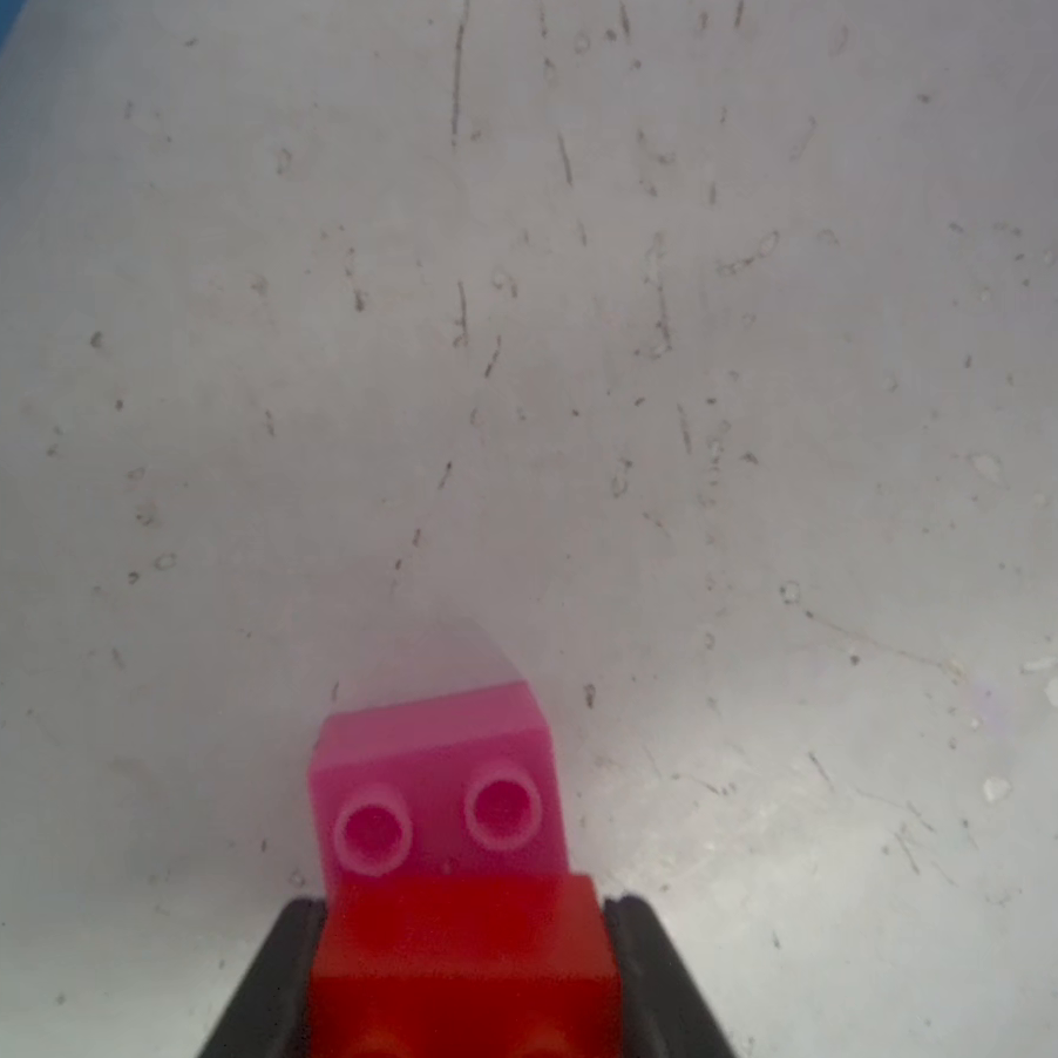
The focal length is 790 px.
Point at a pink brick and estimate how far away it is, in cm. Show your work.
Location: (431, 775)
Edges: (312, 808), (556, 775)
Size in pixels = √((556 - 312)² + (808 - 775)²) = 246 px
True size ≈ 3.1 cm
Distance = focal length × true size / size in pixels = 790 × 3.1 / 246 = 10.0 cm
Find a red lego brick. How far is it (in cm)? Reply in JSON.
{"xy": [461, 981], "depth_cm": 7.9}
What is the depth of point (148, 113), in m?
0.112
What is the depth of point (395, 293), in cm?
11.5
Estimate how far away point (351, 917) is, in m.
0.090
